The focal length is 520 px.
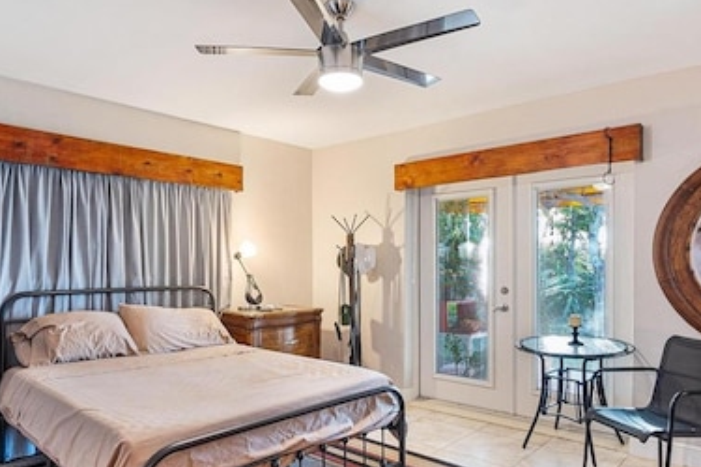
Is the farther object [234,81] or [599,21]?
[234,81]

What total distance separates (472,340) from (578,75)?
2327 millimetres

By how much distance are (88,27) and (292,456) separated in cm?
250

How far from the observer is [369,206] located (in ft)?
17.1

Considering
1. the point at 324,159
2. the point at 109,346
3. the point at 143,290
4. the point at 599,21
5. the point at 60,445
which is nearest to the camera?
the point at 60,445

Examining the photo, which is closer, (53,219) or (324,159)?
(53,219)

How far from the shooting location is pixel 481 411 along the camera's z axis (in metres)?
4.44

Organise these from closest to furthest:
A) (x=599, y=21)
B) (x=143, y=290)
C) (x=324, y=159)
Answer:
(x=599, y=21) → (x=143, y=290) → (x=324, y=159)

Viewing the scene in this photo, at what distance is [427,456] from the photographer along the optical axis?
3432 millimetres

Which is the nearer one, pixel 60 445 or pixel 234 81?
pixel 60 445

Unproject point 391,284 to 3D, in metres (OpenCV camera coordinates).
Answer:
(0.40, 0.51, 5.02)

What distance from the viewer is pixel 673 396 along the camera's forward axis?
110 inches

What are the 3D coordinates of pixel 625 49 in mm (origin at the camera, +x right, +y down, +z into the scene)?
(1644, -1089, 3174)

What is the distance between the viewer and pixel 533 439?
12.2 feet

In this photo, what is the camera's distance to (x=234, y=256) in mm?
4944

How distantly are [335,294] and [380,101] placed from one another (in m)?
2.13

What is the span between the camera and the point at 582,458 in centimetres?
337

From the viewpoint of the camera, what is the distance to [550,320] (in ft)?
13.6

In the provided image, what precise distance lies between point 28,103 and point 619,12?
376 centimetres

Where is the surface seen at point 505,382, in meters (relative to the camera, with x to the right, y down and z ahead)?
(1.32, 1.28, 4.35)

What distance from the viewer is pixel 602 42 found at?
3072 mm

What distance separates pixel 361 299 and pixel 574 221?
2149mm

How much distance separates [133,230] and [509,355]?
3.25 meters
